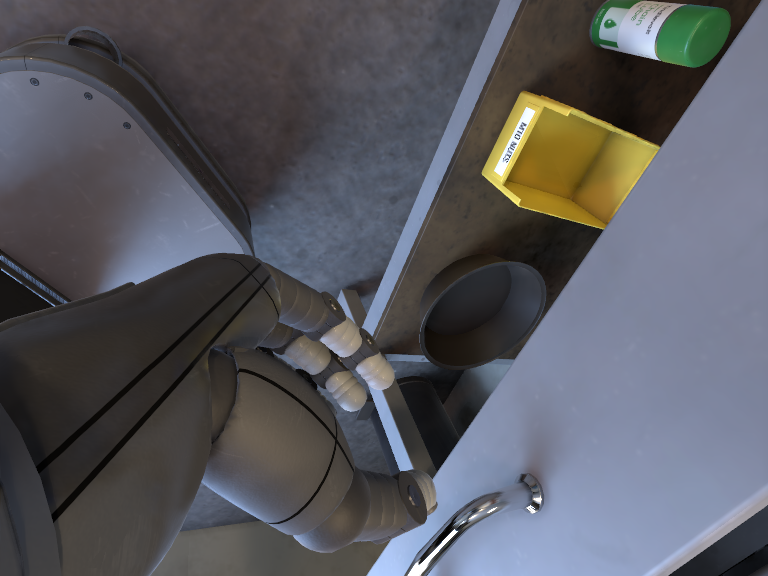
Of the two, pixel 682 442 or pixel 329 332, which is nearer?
pixel 329 332

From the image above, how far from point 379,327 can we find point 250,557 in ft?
4.007

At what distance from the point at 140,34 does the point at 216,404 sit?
82.3cm

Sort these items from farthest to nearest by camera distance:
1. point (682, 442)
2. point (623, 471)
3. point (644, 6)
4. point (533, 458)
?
point (644, 6) > point (533, 458) > point (623, 471) > point (682, 442)

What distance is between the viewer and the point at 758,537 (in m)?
0.480

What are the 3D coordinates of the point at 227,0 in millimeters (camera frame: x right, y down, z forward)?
(-254, -467, 683)

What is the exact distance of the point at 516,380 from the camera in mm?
256

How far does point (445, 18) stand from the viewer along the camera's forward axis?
80.1cm

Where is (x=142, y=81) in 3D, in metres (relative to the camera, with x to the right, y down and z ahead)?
(-0.358, -0.306, 0.623)

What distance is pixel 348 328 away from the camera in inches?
5.99

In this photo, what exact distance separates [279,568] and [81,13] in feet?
5.632

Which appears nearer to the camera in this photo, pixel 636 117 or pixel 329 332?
pixel 329 332

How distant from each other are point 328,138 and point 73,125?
1.491ft

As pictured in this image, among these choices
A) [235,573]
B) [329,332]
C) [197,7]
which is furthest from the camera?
[235,573]

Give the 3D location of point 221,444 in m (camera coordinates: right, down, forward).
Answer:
(-0.027, 0.026, 0.070)

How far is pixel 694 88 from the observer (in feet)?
2.541

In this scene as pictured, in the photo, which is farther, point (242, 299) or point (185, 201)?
point (185, 201)

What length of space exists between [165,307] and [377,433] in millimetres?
1378

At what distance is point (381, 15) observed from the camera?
0.764m

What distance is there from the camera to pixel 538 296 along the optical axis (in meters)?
0.878

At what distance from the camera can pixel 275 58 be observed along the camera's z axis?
0.752 meters

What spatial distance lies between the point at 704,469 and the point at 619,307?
74 millimetres

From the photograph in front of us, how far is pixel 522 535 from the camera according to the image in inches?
9.41
